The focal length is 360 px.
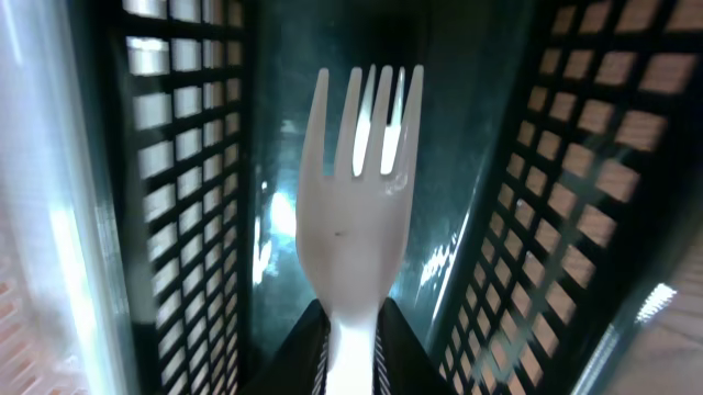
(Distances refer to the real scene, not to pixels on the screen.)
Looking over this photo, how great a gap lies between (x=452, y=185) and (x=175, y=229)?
0.359 ft

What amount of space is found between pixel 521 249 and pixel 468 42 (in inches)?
3.06

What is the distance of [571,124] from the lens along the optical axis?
104mm

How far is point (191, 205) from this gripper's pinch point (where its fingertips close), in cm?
6.1

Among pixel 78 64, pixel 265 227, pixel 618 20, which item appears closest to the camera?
pixel 78 64

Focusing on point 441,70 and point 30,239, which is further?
point 30,239

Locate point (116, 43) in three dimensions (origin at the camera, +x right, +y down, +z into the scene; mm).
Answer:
(-46, -31, 71)

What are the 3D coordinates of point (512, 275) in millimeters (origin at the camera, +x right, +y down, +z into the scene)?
(58, 28, 125)

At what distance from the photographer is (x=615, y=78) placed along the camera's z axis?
90mm

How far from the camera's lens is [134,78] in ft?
0.255

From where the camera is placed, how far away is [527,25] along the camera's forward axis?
12.7cm

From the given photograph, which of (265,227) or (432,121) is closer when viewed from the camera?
(432,121)

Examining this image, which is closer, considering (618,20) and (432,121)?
(618,20)

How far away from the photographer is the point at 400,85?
0.138 m

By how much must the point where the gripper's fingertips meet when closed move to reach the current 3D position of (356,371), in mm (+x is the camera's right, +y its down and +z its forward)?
(2, 14, 3)

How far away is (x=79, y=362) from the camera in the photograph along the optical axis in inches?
8.77

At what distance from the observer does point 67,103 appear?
6.8 cm

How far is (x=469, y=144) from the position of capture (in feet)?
0.482

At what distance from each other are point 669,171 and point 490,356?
8.9cm

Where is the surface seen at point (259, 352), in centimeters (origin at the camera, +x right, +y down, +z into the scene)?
(-5.0, 8.9, 20.2)

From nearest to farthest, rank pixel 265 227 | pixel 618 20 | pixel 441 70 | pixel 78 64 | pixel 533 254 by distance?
pixel 78 64 < pixel 618 20 < pixel 533 254 < pixel 441 70 < pixel 265 227

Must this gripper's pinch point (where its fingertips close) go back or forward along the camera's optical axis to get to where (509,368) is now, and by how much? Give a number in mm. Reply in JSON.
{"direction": "forward", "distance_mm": 27}

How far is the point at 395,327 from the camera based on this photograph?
74 mm

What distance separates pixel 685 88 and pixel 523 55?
0.065 m

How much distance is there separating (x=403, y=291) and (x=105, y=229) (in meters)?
0.134

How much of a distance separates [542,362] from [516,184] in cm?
5.9

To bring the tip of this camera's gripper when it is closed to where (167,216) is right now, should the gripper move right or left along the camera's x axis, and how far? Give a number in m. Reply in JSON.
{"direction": "left", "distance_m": 0.051}
